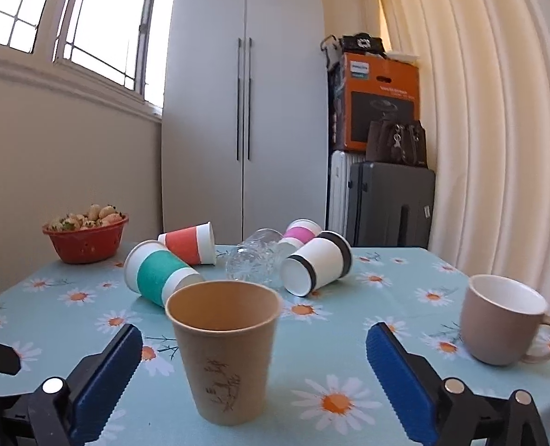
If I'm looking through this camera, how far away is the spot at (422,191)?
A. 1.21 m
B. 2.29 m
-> A.
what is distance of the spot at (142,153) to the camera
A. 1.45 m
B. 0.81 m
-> A.
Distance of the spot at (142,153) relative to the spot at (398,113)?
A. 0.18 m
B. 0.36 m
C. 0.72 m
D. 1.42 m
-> D.
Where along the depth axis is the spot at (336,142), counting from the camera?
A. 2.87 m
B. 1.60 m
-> B.
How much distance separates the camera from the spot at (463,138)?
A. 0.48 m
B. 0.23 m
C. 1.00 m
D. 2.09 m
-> C.
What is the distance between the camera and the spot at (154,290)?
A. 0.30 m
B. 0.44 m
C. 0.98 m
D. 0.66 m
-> A.
